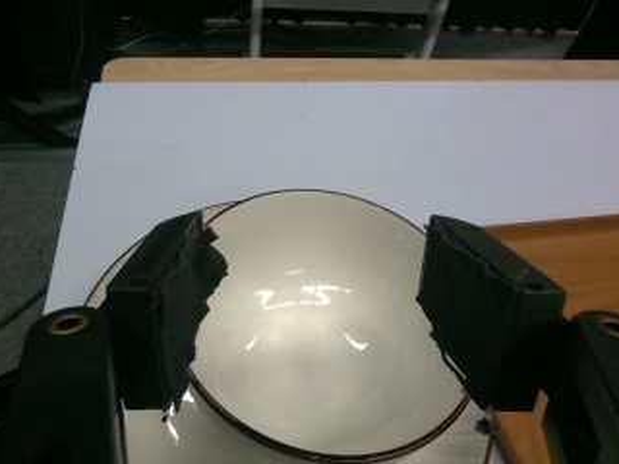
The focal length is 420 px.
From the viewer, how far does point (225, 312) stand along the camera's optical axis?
0.21 meters

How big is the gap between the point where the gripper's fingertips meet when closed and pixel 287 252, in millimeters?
98

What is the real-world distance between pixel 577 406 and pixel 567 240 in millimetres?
276

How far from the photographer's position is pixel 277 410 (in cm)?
18.9

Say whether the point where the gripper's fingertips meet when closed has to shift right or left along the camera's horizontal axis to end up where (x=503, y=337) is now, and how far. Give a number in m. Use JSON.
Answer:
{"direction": "right", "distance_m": 0.033}

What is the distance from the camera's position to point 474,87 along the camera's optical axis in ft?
1.53

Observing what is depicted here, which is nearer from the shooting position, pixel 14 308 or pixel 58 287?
pixel 58 287

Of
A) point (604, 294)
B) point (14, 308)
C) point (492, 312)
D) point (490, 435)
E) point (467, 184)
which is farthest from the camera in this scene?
point (14, 308)

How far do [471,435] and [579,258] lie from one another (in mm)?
165

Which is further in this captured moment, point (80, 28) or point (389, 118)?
point (80, 28)

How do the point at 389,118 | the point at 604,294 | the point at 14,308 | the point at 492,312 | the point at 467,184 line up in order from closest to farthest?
the point at 492,312 < the point at 604,294 < the point at 467,184 < the point at 389,118 < the point at 14,308

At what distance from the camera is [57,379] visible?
55 millimetres

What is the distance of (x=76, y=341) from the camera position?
2.42 inches

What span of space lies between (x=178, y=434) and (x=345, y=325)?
3.70 inches

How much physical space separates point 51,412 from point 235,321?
16.2 centimetres

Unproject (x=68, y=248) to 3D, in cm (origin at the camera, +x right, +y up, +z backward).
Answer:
(-14.4, -1.0, -24.0)

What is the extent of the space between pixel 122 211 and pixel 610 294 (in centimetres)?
31.4

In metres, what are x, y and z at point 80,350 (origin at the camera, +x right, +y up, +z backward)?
(-0.034, -0.018, -0.060)

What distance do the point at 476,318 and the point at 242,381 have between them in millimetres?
139

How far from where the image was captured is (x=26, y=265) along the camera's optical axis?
940 millimetres

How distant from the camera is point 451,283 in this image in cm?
9.2

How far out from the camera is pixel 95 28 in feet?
3.98

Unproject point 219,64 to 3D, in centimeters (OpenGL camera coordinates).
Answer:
(-10.1, 18.7, -46.1)

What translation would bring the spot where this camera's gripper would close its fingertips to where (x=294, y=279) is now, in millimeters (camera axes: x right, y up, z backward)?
(-9, -23, -114)

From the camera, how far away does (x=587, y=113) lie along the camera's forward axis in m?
0.46

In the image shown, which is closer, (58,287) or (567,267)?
(58,287)

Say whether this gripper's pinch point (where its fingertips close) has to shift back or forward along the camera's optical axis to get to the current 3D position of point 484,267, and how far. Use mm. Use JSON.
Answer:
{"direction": "back", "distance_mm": 30}
